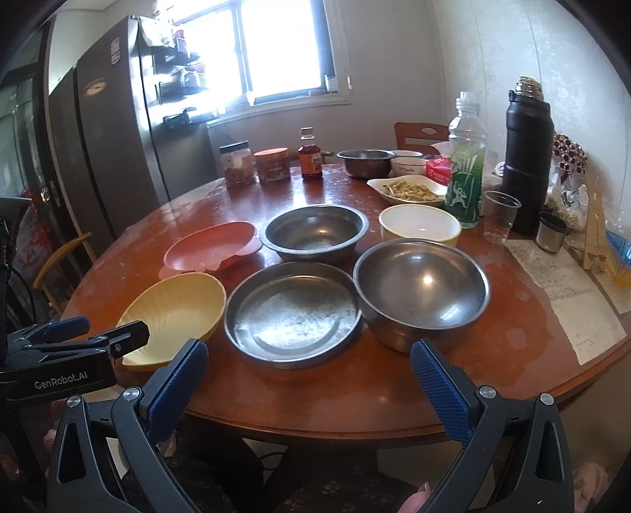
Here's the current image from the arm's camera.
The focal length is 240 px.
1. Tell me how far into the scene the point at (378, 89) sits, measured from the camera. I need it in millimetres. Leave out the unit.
1115
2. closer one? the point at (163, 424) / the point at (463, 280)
point at (163, 424)
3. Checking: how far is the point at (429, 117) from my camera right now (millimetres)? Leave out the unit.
1170
